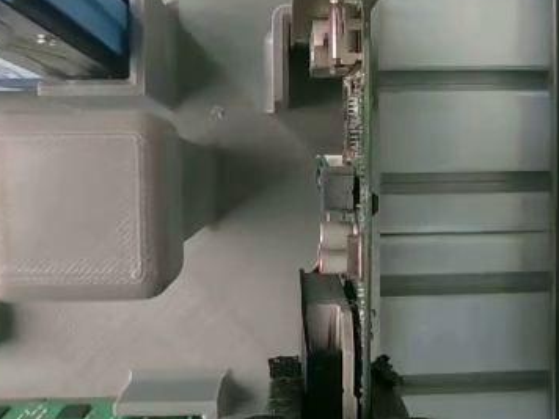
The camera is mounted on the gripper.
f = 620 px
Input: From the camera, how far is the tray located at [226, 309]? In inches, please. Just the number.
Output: 9.3
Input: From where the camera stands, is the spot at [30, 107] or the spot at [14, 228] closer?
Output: spot at [14, 228]
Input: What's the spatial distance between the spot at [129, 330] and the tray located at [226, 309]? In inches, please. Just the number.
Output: 1.5
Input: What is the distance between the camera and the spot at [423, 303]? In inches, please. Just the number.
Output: 9.6
